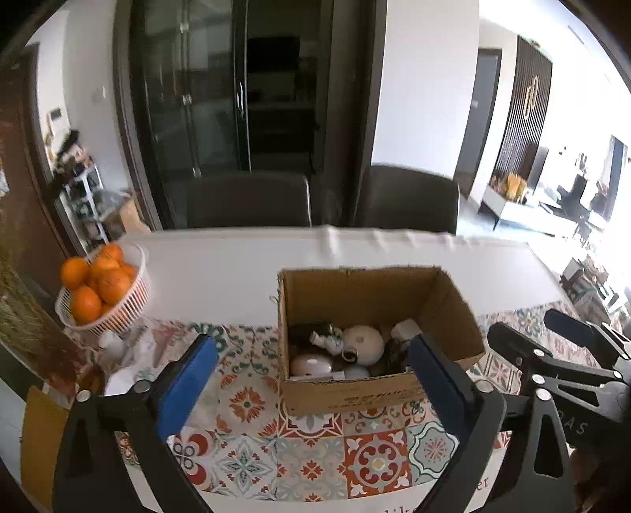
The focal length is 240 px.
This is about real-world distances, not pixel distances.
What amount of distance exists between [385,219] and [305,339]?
1.876 ft

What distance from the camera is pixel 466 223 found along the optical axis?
2.181m

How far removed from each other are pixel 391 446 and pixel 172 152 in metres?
1.767

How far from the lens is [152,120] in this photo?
1082 mm

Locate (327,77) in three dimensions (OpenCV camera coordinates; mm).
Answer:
(86, -1146, 1122)

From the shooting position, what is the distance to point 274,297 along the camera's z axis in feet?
1.517

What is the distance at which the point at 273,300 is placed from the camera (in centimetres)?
45.9

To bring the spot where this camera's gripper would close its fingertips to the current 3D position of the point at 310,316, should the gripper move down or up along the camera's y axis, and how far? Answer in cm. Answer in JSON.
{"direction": "down", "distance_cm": 3.9}

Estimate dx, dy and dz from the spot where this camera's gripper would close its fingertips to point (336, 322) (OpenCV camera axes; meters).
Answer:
(0.038, 0.052, 0.251)

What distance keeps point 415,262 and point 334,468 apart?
18.65 inches

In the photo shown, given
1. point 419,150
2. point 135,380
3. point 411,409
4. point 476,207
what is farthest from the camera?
point 476,207

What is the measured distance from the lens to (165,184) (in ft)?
4.681

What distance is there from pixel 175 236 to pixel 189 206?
10.4cm

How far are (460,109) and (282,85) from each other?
84.46 inches

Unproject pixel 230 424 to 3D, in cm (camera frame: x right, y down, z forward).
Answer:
(-12.0, 22.6, 28.4)

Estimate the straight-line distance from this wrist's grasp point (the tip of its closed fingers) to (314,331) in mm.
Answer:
243

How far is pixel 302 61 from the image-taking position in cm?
206.1

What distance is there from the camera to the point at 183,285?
0.472 m

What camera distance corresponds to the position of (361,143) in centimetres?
126.4

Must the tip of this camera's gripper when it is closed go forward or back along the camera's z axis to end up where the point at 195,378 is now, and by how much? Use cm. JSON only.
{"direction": "back", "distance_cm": 4.1}

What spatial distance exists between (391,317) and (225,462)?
347 mm

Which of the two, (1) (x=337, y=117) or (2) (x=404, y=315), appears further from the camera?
(1) (x=337, y=117)

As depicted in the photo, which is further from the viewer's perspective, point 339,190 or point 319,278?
point 339,190

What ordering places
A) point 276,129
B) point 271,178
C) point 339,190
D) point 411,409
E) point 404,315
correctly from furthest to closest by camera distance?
point 276,129 → point 339,190 → point 271,178 → point 404,315 → point 411,409

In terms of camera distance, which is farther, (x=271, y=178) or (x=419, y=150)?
(x=419, y=150)

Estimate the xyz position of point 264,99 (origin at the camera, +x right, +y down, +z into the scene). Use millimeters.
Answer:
(-589, -2053, 2394)

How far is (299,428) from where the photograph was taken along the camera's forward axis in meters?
0.290
